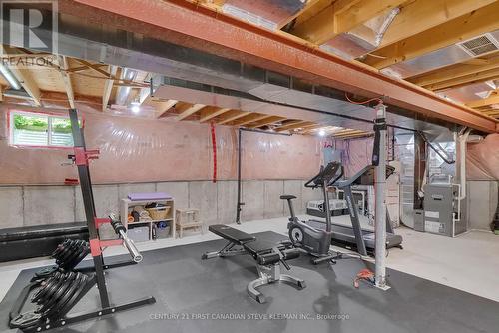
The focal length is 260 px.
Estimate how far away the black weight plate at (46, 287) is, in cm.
233.4
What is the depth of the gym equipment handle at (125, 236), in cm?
216.7
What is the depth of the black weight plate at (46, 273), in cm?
310.7
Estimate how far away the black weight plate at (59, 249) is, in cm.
305.9
